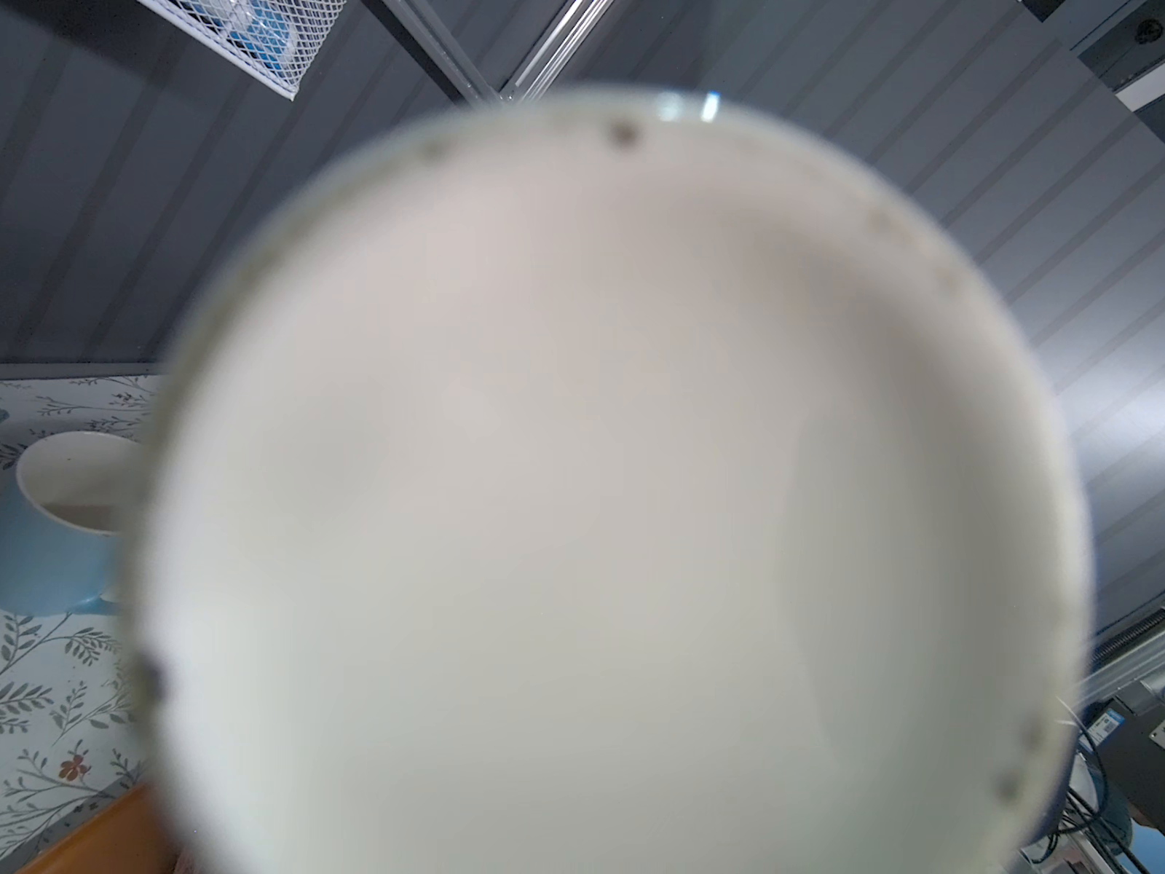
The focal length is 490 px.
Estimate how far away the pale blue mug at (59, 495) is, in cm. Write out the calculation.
Actual span ~ 12.1 cm
Endpoints: (37, 616), (72, 431)
Span in pixels = sqrt((72 - 37)**2 + (616 - 431)**2) = 188 px
Depth = focal length * actual span / span in pixels = 490 * 12.1 / 188 = 31.5 cm
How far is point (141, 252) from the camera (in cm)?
46.8
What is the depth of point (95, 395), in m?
0.474
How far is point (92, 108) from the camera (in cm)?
36.3
